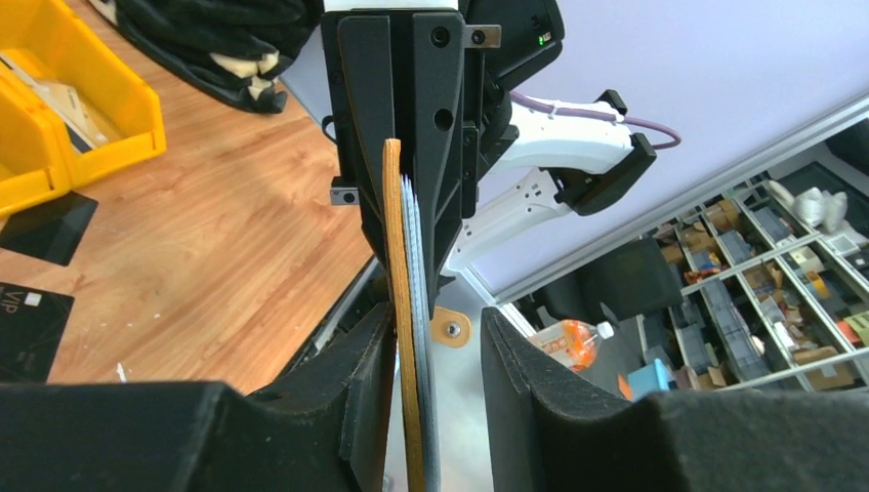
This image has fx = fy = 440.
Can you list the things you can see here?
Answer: I can see black gripper fingers, a white and black robot arm, a thin orange and light blue item, yellow bins, black cards, a dark bag or cloth, a bottle with orange contents or label, and shelves full of items.
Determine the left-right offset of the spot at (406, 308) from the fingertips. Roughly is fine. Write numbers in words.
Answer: left by one centimetre
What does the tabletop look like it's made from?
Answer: It appears to be made of wood, or something with a wood-grain finish.
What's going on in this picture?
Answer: A wrist camera looks out past black gripper jaws at a thin orange and light blue item between them, with another robot arm, a wood-look table holding yellow bins and black cards, and cluttered shelves in the background.
